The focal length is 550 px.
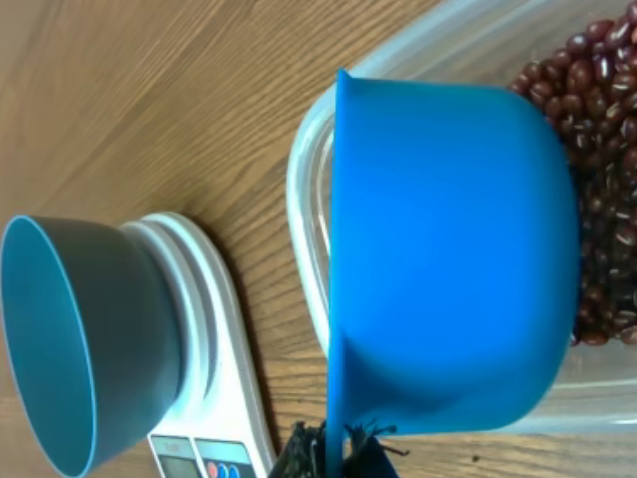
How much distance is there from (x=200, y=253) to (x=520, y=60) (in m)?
0.242

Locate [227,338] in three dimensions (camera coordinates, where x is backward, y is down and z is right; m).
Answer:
(-0.342, 0.062, -0.056)

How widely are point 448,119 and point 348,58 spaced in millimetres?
179

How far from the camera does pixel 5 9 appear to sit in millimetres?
559

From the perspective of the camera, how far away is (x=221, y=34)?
34.9 centimetres

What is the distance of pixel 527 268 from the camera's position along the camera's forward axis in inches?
3.78

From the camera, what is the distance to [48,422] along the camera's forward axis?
393 mm

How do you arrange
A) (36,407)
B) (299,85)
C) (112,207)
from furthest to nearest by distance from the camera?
(112,207), (36,407), (299,85)

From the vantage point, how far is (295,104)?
304mm

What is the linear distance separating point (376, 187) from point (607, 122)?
0.095 meters

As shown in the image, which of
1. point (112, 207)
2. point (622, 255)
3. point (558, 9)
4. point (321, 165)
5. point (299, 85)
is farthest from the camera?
point (112, 207)

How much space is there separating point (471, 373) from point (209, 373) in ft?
0.910

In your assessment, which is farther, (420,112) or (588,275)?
(588,275)

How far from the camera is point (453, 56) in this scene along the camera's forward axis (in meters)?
0.153

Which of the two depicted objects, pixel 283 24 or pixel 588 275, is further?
pixel 283 24

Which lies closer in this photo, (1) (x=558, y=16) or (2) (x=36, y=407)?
(1) (x=558, y=16)

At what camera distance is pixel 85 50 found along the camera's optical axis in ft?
1.652

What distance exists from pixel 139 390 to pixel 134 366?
0.017m

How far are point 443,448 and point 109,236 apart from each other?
22.5 centimetres

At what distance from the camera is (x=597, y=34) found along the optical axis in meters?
0.148

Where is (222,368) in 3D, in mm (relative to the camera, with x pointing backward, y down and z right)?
(-348, 82, -60)

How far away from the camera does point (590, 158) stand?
15.9 centimetres

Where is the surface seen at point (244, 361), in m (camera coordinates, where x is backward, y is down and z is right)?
(-0.344, 0.077, -0.046)
